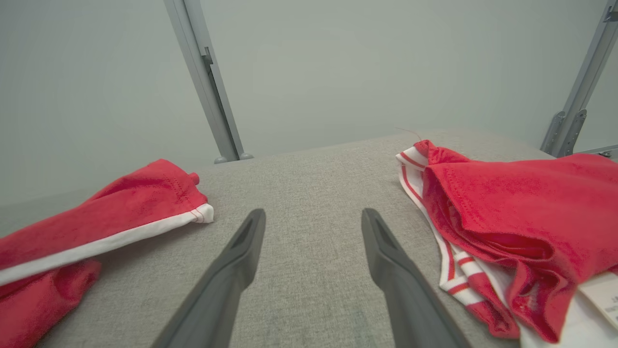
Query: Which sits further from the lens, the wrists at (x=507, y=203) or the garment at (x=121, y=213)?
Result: The garment.
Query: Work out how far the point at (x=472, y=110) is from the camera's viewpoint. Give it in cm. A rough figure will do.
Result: 67 centimetres.
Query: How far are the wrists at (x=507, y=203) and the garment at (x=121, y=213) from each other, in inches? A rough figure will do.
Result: 11 inches.
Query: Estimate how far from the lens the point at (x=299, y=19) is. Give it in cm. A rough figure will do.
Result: 51 centimetres.
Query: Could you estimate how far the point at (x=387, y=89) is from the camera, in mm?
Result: 615 millimetres.
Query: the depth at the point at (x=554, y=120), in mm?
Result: 706 millimetres.
